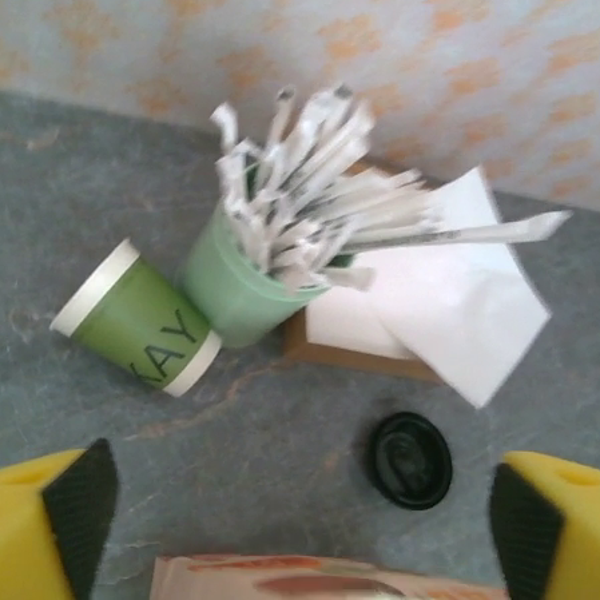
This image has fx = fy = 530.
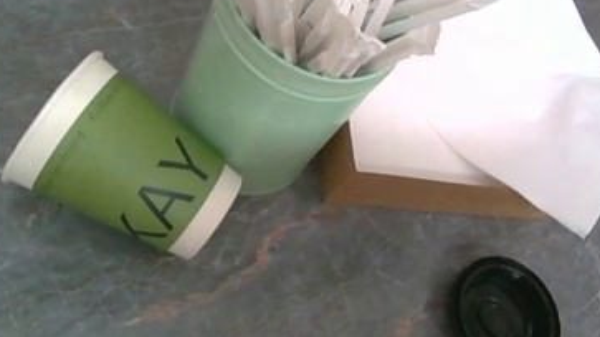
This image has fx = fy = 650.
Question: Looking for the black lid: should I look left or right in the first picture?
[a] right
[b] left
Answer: a

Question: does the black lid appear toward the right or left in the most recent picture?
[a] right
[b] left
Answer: a

